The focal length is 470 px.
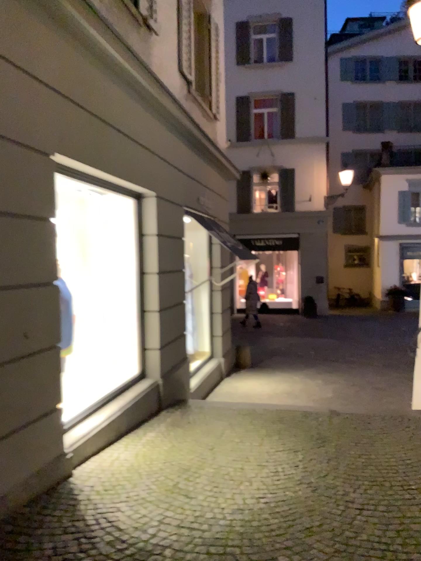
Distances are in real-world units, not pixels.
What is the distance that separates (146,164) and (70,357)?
207 centimetres

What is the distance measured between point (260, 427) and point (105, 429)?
54.4 inches

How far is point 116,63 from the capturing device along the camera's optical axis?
146 inches

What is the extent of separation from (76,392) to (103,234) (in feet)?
5.34

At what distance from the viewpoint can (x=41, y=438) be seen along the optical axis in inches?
111

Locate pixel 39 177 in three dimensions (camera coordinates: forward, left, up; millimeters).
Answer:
(2818, 1018, 580)

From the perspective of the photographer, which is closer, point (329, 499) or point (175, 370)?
point (329, 499)

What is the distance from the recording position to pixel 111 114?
379 centimetres

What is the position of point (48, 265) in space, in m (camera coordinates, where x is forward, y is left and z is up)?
(2.93, 1.00, 0.06)

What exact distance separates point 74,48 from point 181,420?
3191 mm

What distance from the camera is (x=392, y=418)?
440cm

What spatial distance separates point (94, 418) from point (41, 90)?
7.56 ft

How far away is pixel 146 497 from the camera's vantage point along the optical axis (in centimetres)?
276

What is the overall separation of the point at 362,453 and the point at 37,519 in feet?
7.57

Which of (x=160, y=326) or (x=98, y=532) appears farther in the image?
(x=160, y=326)

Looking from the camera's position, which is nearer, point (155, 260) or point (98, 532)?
point (98, 532)

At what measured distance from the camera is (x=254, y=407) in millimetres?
4801

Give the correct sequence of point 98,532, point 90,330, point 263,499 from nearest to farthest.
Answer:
point 98,532 < point 263,499 < point 90,330

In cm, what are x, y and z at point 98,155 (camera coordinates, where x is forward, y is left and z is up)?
(357, 84, 90)

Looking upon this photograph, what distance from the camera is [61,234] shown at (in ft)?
15.7

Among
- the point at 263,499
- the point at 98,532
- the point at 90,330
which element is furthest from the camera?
the point at 90,330

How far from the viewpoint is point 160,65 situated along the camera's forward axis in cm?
474

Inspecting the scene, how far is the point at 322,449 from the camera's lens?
363 cm
